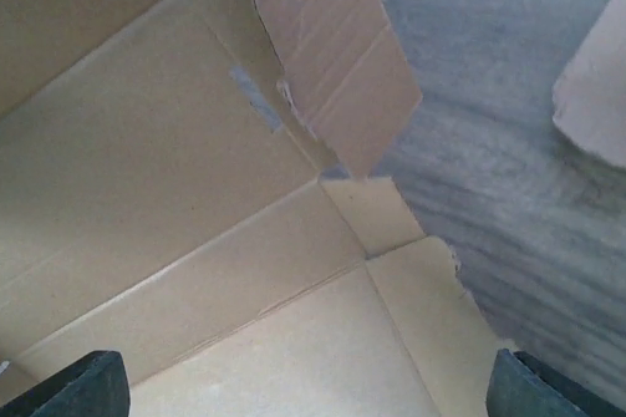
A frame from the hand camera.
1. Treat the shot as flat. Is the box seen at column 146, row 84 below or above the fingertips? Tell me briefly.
In the shot, the box seen at column 146, row 84 is above the fingertips.
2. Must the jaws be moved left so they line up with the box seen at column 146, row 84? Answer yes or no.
Yes.
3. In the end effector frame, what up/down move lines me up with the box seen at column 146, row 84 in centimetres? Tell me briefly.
4.0 cm up.
